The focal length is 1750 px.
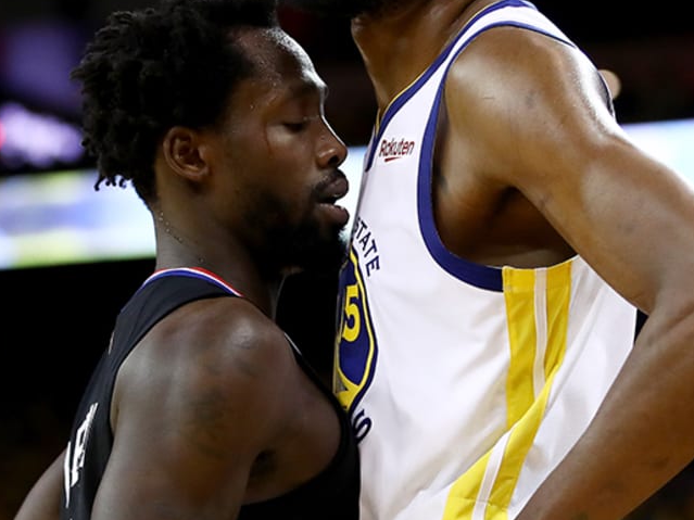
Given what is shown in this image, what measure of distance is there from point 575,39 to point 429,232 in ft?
44.2

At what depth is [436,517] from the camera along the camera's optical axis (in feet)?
8.67

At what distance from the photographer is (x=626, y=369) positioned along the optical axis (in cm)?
242

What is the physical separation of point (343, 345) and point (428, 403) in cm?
28

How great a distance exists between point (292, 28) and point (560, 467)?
44.7 feet

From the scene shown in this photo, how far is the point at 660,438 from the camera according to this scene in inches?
94.3

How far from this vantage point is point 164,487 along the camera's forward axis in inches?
101

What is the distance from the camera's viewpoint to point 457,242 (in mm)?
2709

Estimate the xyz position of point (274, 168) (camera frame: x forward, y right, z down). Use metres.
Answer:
(2.94, -0.12, -0.15)

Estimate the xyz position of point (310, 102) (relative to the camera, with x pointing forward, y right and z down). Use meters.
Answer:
(2.99, -0.06, -0.27)

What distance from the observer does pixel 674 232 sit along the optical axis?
7.81 ft

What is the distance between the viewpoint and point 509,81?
2.59 m

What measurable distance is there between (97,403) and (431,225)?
2.04 feet

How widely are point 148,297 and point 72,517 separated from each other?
0.40 m

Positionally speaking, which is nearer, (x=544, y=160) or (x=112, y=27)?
(x=544, y=160)

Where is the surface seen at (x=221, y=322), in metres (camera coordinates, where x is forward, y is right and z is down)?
(2.69, -0.19, 0.10)

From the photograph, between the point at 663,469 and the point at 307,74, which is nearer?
the point at 663,469

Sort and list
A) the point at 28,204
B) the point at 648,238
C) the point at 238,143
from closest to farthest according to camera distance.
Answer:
1. the point at 648,238
2. the point at 238,143
3. the point at 28,204

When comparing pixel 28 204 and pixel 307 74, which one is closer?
pixel 307 74

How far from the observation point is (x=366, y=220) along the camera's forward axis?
2868 mm

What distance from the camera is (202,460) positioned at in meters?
2.57

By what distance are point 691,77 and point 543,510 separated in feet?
45.9

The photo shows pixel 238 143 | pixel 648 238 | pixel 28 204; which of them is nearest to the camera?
pixel 648 238
